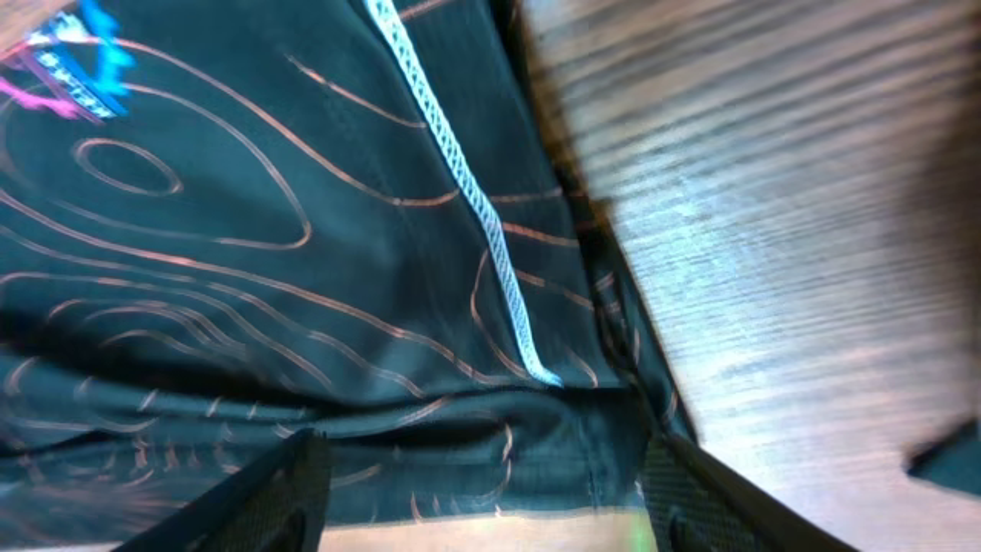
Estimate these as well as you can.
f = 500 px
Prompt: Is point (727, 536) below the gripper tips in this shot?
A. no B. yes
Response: B

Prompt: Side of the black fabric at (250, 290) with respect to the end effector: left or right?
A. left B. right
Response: A

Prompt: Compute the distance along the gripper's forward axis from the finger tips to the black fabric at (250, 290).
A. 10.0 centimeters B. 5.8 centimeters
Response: B

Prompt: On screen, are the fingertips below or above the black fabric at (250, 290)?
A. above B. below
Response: B

